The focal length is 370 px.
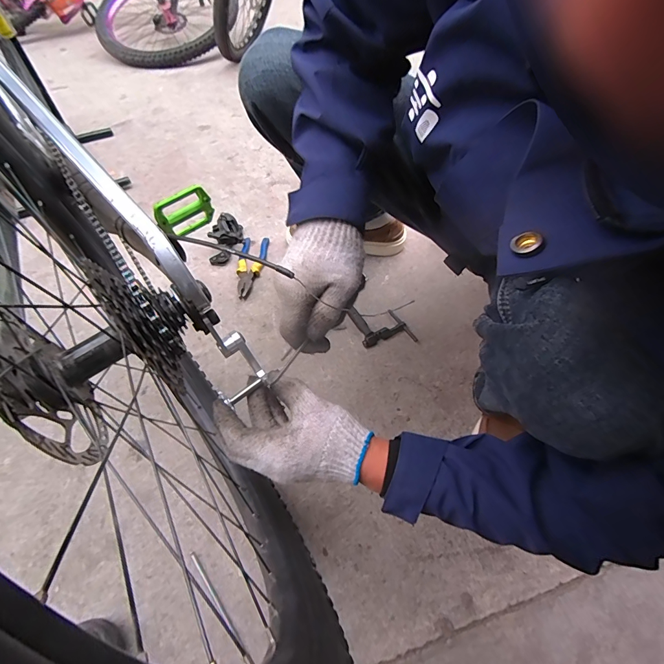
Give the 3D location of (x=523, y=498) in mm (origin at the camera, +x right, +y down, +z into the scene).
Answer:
(166, 145, 321)

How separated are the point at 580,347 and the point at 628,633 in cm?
51.3

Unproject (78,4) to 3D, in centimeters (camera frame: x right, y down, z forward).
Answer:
(-124.0, -160.4, 180.8)

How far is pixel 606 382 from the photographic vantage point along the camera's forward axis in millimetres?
201

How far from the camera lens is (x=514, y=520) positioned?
322 mm

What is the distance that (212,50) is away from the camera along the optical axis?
5.262 ft

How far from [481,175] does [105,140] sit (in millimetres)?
1432

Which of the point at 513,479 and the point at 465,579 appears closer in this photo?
the point at 513,479

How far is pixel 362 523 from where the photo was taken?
0.536 m

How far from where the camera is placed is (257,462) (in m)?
0.357

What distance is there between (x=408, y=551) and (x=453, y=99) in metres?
0.532

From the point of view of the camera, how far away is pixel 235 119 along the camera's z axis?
1.309 meters

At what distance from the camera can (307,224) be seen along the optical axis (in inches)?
14.02

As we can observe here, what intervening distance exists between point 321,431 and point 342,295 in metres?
0.136

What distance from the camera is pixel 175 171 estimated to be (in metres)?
1.132

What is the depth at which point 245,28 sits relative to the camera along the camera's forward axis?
1.547 m

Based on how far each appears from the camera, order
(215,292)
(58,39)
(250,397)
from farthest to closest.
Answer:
(58,39), (215,292), (250,397)

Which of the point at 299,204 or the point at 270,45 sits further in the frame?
the point at 270,45

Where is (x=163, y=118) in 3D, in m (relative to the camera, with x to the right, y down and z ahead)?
(-0.603, -0.763, 1.322)

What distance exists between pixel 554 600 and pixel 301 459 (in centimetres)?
41.2

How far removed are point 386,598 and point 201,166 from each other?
1189 millimetres

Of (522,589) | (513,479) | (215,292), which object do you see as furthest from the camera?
(215,292)

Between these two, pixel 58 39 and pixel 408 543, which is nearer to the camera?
pixel 408 543
